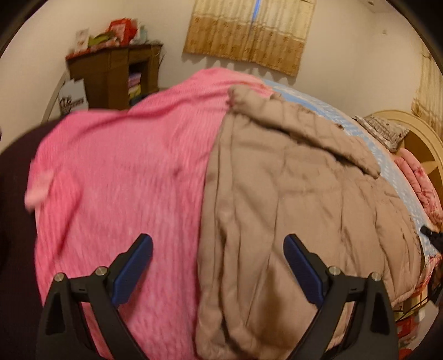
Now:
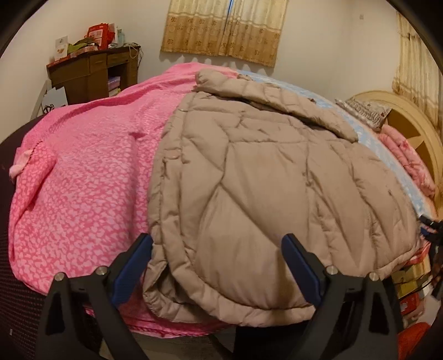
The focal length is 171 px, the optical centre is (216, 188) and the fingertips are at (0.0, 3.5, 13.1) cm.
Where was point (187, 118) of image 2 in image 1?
[233, 158]
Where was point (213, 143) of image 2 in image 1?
[266, 199]
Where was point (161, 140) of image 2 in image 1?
[208, 186]
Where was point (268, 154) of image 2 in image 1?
[312, 209]
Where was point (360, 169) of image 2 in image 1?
[382, 214]
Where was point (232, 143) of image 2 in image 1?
[281, 197]
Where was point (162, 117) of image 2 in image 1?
[199, 146]
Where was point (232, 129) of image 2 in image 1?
[279, 176]
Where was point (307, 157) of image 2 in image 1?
[342, 208]
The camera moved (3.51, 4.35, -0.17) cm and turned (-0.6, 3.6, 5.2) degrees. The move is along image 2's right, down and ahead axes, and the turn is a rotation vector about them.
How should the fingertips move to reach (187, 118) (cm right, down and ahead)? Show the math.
Match in image 1: (233, 158)
Lens distortion: too large to triangulate
Depth by eye ≈ 16.6 cm
Right of the camera ≈ -3.1 cm
Down from the camera ≈ -7.3 cm
Offset = (right, down, depth) − fingertips = (-3.1, -7.3, 16.6) − (0.0, 3.5, 13.1) = (-3.1, -10.8, 3.5) cm
Between the fingers? no
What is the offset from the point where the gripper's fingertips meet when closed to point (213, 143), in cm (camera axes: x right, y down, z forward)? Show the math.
Match in image 1: (266, 199)
Lens distortion: small
Corrected for the turn = (266, 199) rotated by (0.6, -3.6, -5.2) degrees = (255, 193)
Disparity in y = 193 − 143 = 50 px
Pixels from centre = 193 − 188 = 5 px
Depth = (focal length × move down − pixels from centre × move ahead) / disparity = (171 × 4.35 − 5 × (-0.17)) / 50 = (743.85 − (-0.85)) / 50 = 744.7 / 50 = 14.9 cm
Right of the camera = (x − centre x) × depth / focal length = (213 − 216) × 14.9 / 171 = -0.3 cm
Down from the camera = (y − centre y) × depth / focal length = (143 − 188) × 14.9 / 171 = -3.9 cm
Offset = (right, down, depth) − fingertips = (-0.3, -3.9, 14.9) − (0.0, 3.5, 13.1) = (-0.3, -7.4, 1.8) cm
Between the fingers? no
